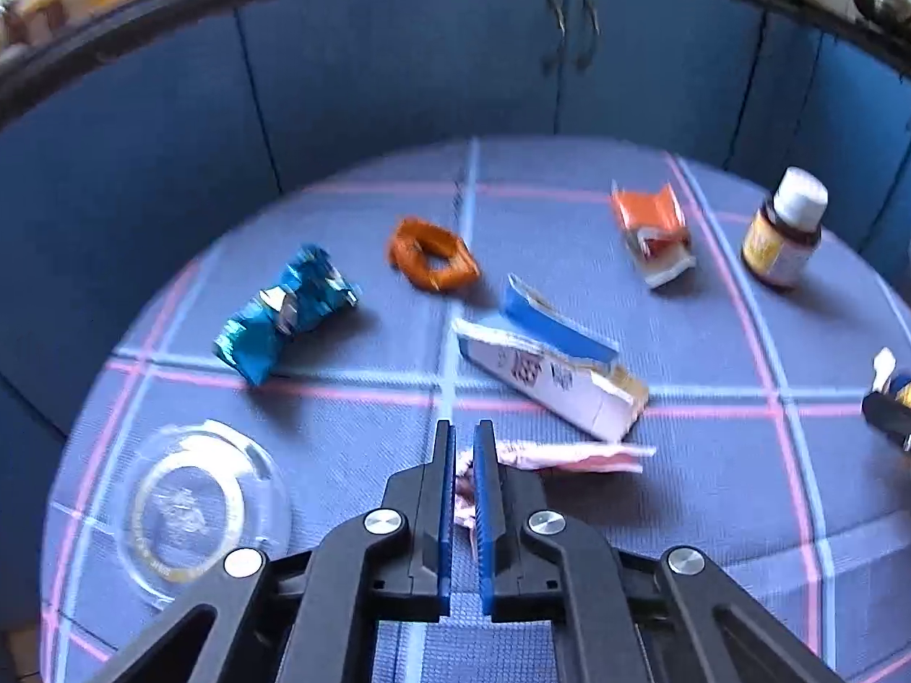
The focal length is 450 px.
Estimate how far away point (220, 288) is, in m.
0.236
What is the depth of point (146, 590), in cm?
12.6
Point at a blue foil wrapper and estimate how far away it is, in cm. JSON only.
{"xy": [309, 293], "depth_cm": 20.1}
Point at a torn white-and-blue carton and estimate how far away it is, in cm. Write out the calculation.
Pixel: (537, 351)
Edges: (528, 396), (576, 323)
Size in the image = sqrt((576 - 528)^2 + (396 - 323)^2) = 87 px
Actual size ≈ 3.6 cm
Depth = focal length * actual size / size in the image = 450 * 3.6 / 87 = 18.6 cm
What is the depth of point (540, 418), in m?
0.183
